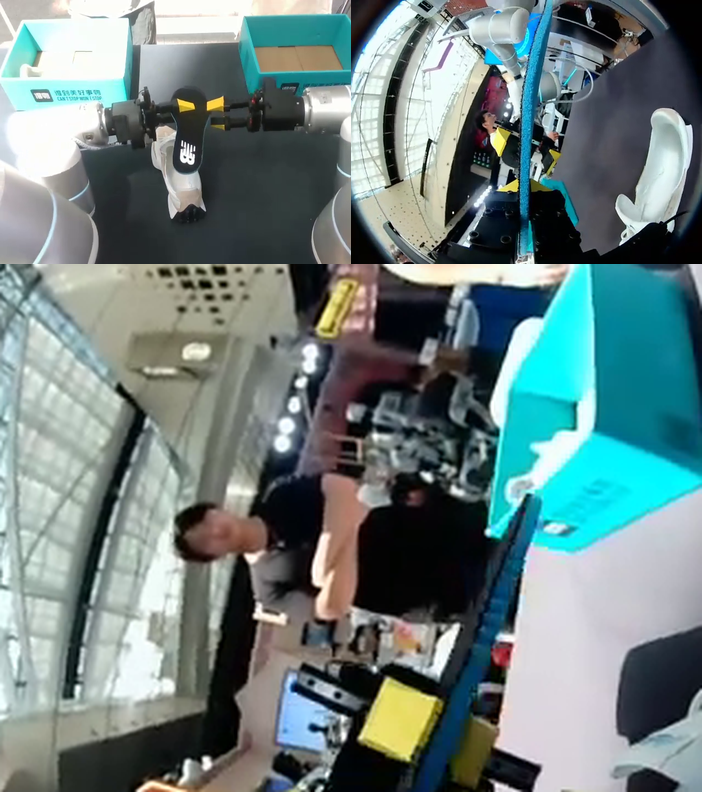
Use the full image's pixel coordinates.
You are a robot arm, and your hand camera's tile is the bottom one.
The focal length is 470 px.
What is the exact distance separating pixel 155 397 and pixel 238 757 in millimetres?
5581

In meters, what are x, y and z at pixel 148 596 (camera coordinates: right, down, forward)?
(-3.090, 0.880, 6.510)

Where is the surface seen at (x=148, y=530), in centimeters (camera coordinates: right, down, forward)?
(-305.9, -9.1, 655.2)

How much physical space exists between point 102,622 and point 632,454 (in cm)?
671.7

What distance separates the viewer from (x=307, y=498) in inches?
58.00

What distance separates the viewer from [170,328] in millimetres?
6133

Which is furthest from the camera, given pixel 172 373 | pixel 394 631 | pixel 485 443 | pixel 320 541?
pixel 172 373

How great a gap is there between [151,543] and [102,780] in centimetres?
342.3

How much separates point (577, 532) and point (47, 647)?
6269 mm

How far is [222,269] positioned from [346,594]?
5.933 m

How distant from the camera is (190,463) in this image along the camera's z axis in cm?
663.9

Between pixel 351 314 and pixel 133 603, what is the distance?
16.261 ft

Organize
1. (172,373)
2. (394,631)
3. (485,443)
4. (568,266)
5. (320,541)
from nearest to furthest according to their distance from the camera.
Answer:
(568,266), (320,541), (394,631), (485,443), (172,373)

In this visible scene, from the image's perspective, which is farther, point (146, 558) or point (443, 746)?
point (146, 558)

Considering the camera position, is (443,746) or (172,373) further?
(172,373)

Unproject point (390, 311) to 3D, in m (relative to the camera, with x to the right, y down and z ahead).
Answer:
(0.398, -2.866, 5.642)

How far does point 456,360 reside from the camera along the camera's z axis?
13.647 feet

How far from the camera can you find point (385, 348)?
18.869 ft

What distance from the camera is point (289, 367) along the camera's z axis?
621.6 cm

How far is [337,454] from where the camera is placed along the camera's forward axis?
5.953 metres

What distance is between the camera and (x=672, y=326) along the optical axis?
1.362 ft

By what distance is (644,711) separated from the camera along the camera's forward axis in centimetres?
38.2

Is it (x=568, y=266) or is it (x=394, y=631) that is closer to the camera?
(x=568, y=266)
